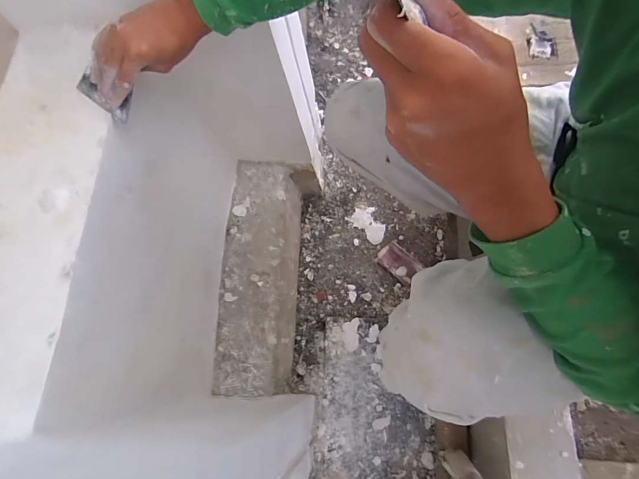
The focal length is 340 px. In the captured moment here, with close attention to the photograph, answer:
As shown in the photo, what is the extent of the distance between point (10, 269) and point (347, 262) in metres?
0.739

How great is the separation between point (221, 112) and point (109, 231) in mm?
373

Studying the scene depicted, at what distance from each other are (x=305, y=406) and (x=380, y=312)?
1.139 feet

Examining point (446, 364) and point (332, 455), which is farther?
point (332, 455)

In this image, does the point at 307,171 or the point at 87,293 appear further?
the point at 307,171

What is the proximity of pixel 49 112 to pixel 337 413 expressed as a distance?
32.42 inches

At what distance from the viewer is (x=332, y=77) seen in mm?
1130

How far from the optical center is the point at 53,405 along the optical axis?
1.156 feet

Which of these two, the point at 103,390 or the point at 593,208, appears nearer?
the point at 593,208

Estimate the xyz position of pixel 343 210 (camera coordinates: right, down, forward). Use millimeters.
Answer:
(76, -90, 1048)

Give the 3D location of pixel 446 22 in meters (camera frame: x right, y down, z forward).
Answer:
(0.068, -0.116, 0.182)

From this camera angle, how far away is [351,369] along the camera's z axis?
33.84 inches

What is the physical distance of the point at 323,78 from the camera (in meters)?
1.130

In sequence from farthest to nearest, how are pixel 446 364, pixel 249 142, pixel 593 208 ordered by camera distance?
1. pixel 249 142
2. pixel 593 208
3. pixel 446 364

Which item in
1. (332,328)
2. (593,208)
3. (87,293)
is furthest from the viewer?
(332,328)

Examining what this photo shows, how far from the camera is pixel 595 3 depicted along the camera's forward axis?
0.733 feet

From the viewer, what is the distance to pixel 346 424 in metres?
0.826

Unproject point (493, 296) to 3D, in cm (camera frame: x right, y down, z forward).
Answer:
(15.6, 5.2, 29.9)

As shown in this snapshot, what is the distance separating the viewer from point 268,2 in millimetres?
409

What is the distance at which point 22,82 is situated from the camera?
513mm

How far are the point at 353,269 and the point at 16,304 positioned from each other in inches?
29.27

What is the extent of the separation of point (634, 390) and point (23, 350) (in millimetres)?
572

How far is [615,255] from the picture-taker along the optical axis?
0.253 m
